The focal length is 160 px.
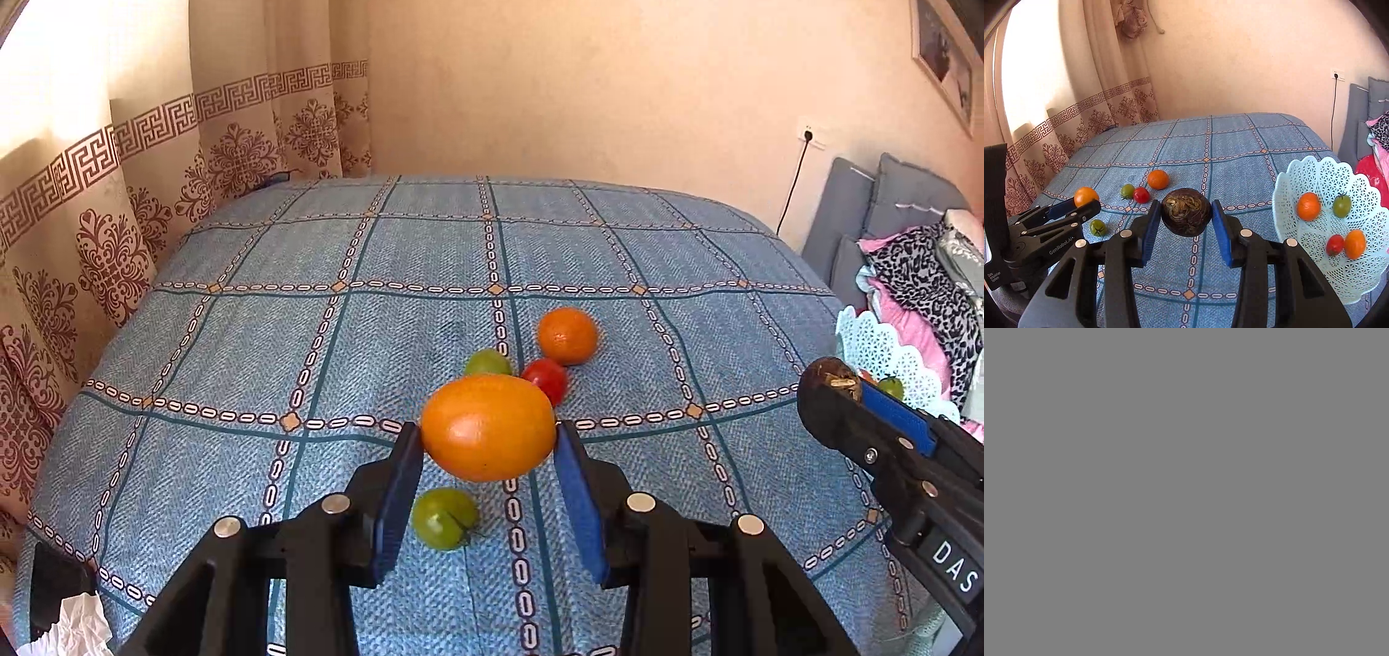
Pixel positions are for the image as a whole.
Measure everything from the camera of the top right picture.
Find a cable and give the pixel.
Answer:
(1333,113)

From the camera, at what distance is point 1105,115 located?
0.665 m

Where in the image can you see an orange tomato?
(1355, 243)

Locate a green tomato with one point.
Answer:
(1341, 205)

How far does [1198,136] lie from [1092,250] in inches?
15.24

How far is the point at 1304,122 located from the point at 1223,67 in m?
0.772

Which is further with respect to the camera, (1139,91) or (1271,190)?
(1139,91)

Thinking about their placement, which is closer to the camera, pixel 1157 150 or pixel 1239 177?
pixel 1239 177

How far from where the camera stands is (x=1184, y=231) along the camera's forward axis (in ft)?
0.362

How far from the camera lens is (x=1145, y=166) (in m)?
0.354

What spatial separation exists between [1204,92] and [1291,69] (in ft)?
2.278

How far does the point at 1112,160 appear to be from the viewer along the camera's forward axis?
39.4 cm

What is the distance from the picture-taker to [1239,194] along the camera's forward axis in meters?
0.235

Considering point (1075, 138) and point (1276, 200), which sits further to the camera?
point (1075, 138)

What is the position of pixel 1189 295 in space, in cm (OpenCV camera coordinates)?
(0.5, 14.8, 13.1)

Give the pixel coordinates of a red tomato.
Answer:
[1335, 245]

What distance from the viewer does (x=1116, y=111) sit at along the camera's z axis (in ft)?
2.642

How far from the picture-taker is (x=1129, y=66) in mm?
921

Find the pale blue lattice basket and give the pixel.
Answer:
(1320, 267)

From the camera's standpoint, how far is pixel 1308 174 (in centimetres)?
18.1

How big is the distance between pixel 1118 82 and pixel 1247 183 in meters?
0.825

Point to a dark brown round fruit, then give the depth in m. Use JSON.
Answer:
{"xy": [1185, 211], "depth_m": 0.109}

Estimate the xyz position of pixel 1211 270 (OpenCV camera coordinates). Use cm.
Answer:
(3.1, 12.5, 15.1)
